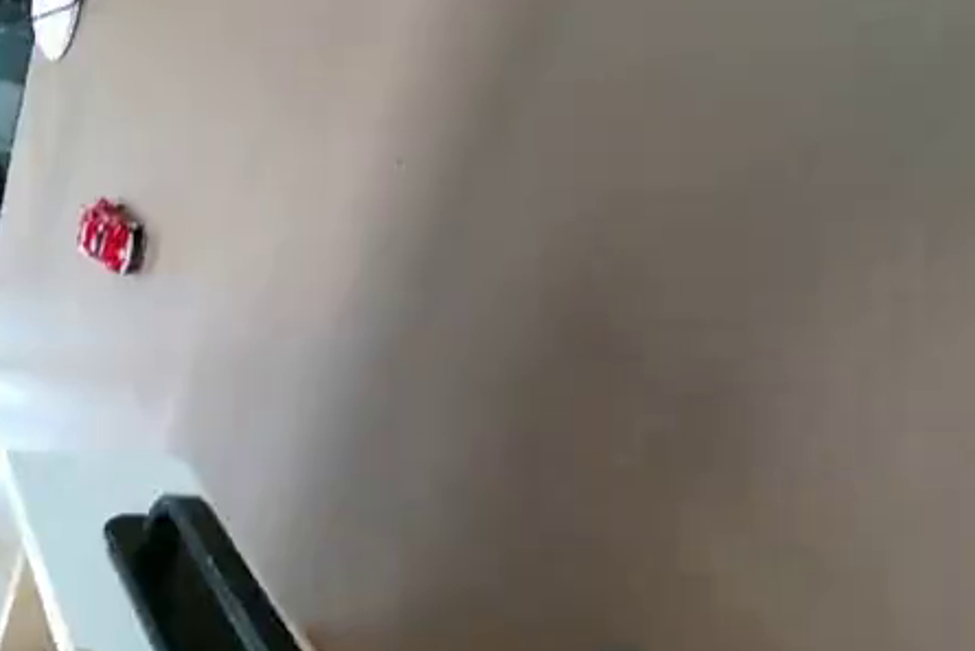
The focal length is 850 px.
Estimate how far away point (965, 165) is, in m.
0.25
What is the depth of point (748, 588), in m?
0.29
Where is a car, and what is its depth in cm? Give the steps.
Pixel: (108, 231)
Opposite edges: (79, 236), (143, 236)
Size in pixels = 143 - 79 = 64 px
Actual size: about 6.3 cm
Depth = focal length * actual size / size in pixels = 850 * 6.3 / 64 = 83.7 cm
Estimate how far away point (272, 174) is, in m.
0.59
